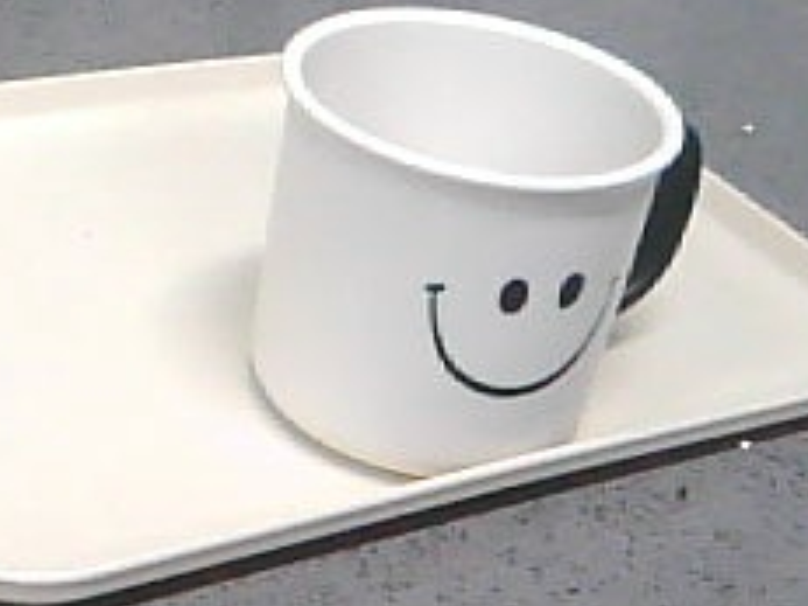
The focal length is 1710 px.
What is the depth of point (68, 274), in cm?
47.4
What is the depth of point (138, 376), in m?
0.437
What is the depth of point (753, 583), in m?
0.405
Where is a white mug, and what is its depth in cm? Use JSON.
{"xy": [484, 197], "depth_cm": 36.2}
